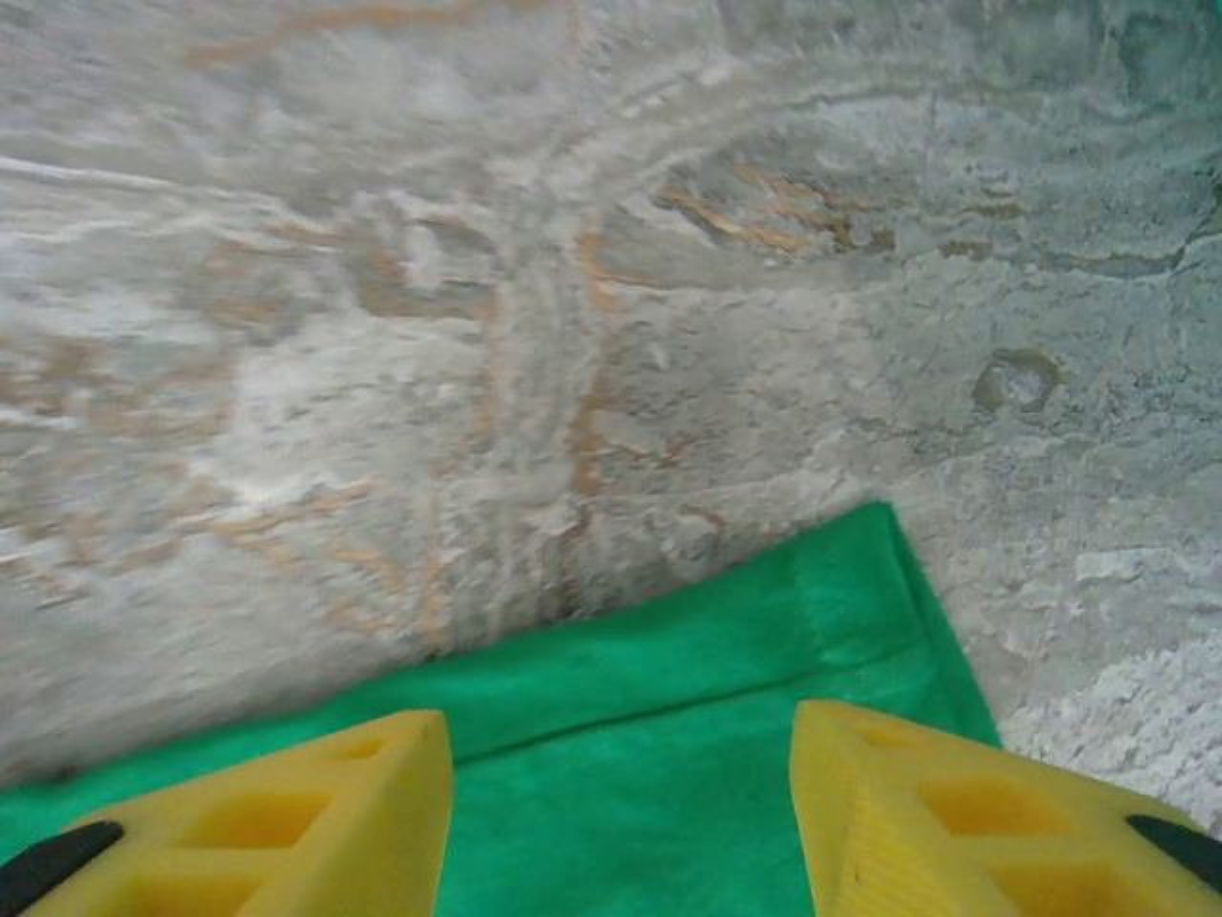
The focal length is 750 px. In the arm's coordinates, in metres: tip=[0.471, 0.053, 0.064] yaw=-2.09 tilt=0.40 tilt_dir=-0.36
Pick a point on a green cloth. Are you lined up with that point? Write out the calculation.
Green cloth: pixel (621, 740)
Spot straight below the gripper: (635, 651)
Offset right in the image ≈ -0.003 m
Offset up in the image ≈ -0.018 m
Image right, in the arm's axes = (cos(yaw), sin(yaw)) = (cos(-2.09), sin(-2.09)) = (-0.496, -0.868)
Image up, in the arm's axes = (-sin(yaw), cos(yaw)) = (0.868, -0.496)
Move = offset right * image right + offset up * image up = -0.003 * (-0.496, -0.868) + (-0.018) * (0.868, -0.496) = (-0.014, 0.012) m
Goal = tip + move = (0.471, 0.053) + (-0.014, 0.012) = (0.457, 0.065) m
Length of the move = sqrt((-0.014)^2 + 0.012^2) = 0.018 m
Lined up (within 0.02 m)? 0.018 < 0.02, so yes
